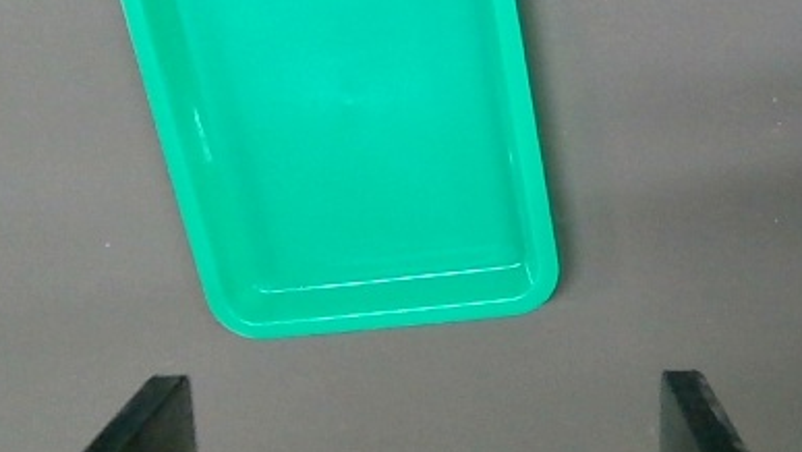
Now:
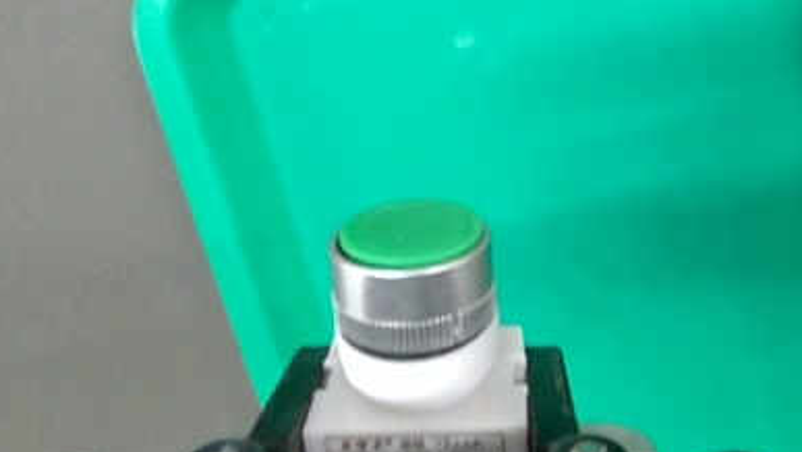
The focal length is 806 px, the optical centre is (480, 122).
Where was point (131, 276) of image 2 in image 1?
[98, 80]
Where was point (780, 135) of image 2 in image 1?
[453, 22]
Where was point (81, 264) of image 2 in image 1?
[70, 71]
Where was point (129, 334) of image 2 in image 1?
[95, 115]
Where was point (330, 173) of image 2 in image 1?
[212, 26]
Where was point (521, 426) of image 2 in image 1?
moved
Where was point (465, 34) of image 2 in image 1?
out of view
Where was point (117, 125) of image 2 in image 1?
out of view
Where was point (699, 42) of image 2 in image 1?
out of view
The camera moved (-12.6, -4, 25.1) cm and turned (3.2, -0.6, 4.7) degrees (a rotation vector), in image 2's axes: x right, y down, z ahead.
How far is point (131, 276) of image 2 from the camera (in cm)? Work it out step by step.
Same point in image 1: (98, 80)
Lens distortion: small
Corrected for the turn = (98, 80) rotated by (-3.2, 0.6, -4.7) degrees = (108, 156)
Disparity in y = 156 - 276 = -120 px
Pixels from centre = 156 - 122 = 34 px
Depth = (focal length * move down - pixels from centre * move ahead) / disparity = (806 * (-4) - 34 * 25.1) / (-120) = (-3224 - 853.4) / (-120) = -4077.4 / (-120) = 34.0 cm
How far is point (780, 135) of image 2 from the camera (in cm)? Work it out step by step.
Same point in image 1: (453, 22)
Lens distortion: small
Corrected for the turn = (453, 22) rotated by (-3.2, 0.6, -4.7) degrees = (455, 70)
Disparity in x = 455 - 780 = -325 px
Pixels from centre = 455 - 480 = -25 px
Depth = (focal length * move right - pixels from centre * move ahead) / disparity = (806 * (-12.6) - (-25) * 25.1) / (-325) = (-10155.6 - (-627.5)) / (-325) = -9528.1 / (-325) = 29.3 cm
